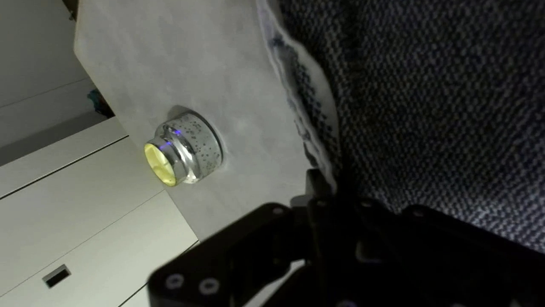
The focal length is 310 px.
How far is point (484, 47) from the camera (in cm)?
14.2
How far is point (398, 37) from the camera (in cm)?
15.1
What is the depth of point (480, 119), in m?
0.150
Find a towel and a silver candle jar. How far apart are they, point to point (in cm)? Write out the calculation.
Towel: at (438, 107), depth ≈ 15.4 cm
Silver candle jar: at (189, 149), depth ≈ 34.8 cm
Difference across the image ≈ 17.5 cm
Depth difference = 34.8 - 15.4 = 19.4 cm
Straight-line distance = √(difference across the image² + depth difference²) = √(17.5² + 19.4²) = 26.1 cm
